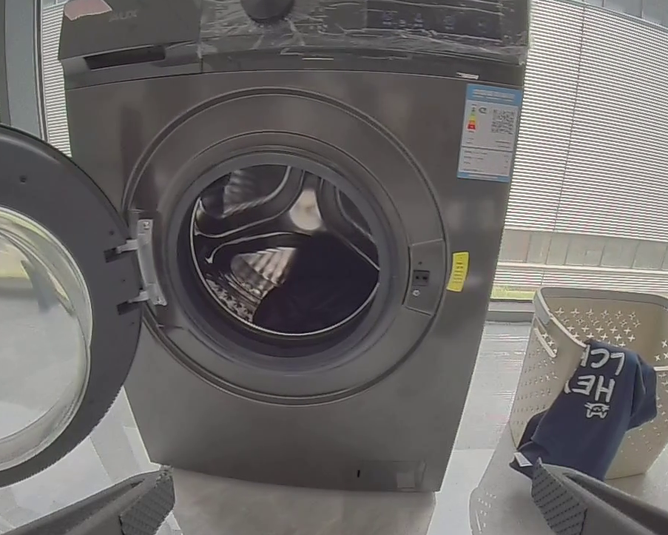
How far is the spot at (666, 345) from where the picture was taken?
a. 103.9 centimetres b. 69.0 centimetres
b

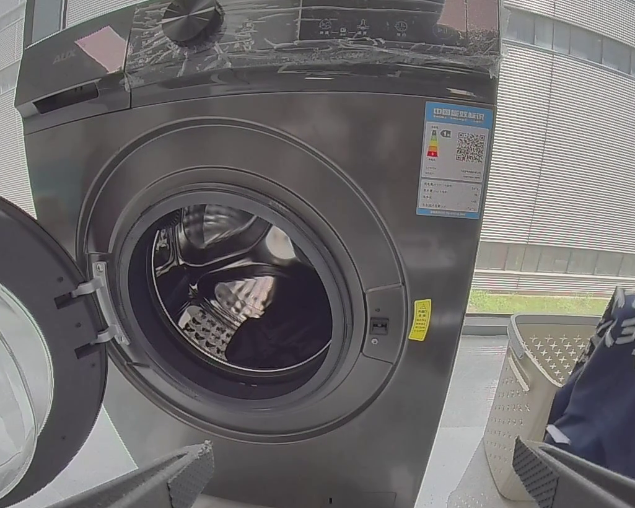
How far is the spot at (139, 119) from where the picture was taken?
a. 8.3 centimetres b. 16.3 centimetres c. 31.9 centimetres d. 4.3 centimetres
c

